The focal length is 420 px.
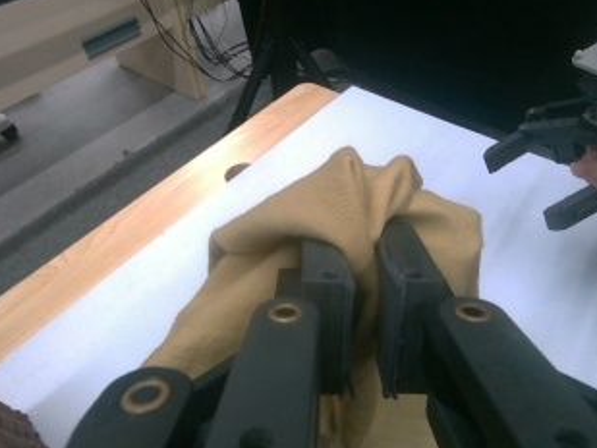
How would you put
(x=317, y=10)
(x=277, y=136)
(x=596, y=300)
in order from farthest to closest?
(x=317, y=10) > (x=277, y=136) > (x=596, y=300)

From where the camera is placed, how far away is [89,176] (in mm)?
1545

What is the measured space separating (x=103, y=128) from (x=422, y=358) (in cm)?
190.1

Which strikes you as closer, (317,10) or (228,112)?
(317,10)

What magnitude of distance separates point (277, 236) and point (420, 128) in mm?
567

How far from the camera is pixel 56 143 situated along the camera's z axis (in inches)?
66.25

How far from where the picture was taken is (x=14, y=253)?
1.325 meters

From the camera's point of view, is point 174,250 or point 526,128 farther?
point 174,250

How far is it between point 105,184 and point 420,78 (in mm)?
1189

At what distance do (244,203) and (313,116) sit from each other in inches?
8.02

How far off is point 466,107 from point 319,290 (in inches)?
59.63

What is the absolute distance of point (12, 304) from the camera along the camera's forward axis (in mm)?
477

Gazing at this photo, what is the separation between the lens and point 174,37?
5.266 feet

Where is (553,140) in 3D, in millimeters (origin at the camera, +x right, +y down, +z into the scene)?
(228, -75, 366)

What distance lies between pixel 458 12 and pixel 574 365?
3.865 ft

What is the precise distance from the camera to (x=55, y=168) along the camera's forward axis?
158.2 centimetres

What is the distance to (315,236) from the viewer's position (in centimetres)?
9.4

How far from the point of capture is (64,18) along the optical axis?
4.222 ft

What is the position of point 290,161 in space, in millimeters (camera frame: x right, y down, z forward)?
(-11, -87, 584)

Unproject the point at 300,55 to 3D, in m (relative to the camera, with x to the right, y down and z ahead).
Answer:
(0.008, -0.647, 1.600)

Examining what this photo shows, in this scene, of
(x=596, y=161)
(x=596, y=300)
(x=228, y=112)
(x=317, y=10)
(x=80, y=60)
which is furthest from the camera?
(x=228, y=112)

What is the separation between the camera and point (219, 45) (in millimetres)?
1913

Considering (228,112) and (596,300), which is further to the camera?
(228,112)
